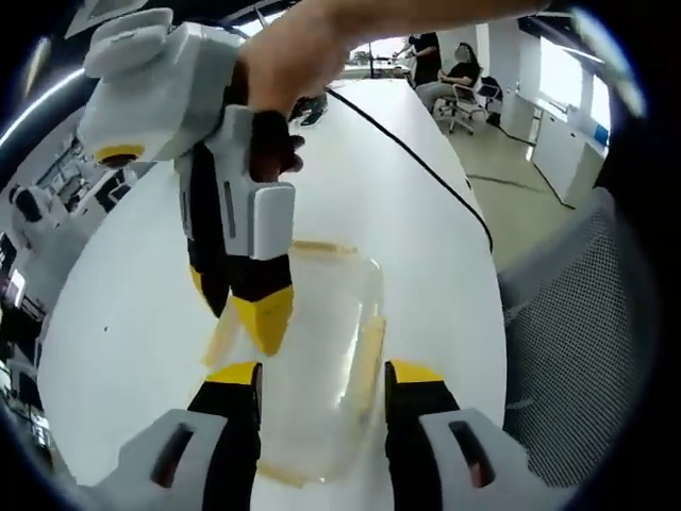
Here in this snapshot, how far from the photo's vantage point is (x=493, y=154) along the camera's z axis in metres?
1.875

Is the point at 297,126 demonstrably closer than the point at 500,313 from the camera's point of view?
No

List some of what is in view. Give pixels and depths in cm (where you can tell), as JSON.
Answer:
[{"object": "white table", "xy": [426, 213], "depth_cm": 29.9}, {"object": "clear plastic food container", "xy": [319, 351]}, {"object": "black cable", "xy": [424, 163]}, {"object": "mesh chair", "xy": [575, 330]}]

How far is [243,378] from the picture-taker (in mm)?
84

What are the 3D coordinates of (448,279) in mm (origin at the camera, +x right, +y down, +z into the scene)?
(131, 25, 231)

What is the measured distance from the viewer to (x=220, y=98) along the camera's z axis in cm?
6.4

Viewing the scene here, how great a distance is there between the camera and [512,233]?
4.045 feet

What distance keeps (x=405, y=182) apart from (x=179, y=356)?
42.1cm

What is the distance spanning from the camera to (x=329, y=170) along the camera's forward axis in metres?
0.399

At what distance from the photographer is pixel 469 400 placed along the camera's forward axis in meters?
0.148

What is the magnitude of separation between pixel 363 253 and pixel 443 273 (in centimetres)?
9.8

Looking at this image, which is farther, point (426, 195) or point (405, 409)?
point (426, 195)

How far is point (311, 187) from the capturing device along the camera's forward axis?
14.59 inches

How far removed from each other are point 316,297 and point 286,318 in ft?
0.387

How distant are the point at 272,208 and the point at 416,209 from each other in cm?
26.4

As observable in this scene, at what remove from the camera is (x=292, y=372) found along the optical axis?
0.636ft

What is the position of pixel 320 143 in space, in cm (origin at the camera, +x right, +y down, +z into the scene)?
(-2.9, -27.2, 48.9)

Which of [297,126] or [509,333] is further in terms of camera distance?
[297,126]
